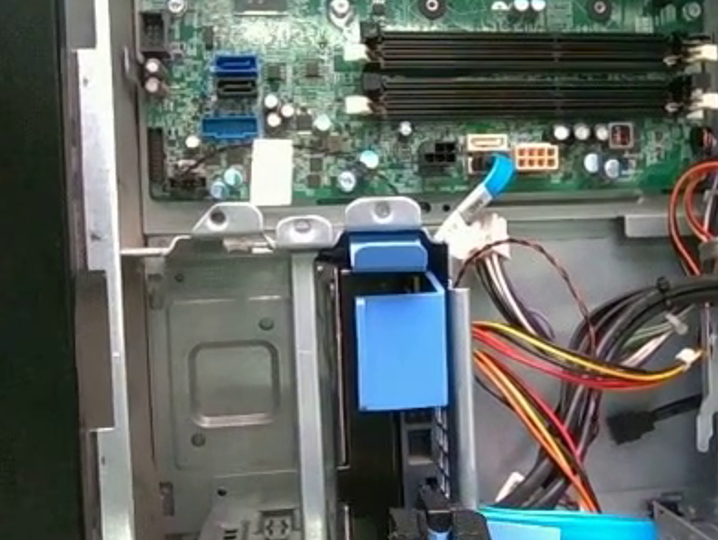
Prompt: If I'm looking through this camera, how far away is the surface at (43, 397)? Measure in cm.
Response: 14.1 cm

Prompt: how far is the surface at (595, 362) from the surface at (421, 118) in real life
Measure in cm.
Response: 12.0 cm

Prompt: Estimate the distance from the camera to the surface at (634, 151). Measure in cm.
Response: 31.1 cm

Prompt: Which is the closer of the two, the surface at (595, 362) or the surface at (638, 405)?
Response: the surface at (595, 362)

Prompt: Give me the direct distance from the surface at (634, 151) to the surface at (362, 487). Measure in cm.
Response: 21.3 cm

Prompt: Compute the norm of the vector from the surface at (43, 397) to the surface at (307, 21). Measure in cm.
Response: 20.4 cm

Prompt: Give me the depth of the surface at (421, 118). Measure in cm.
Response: 29.7 cm

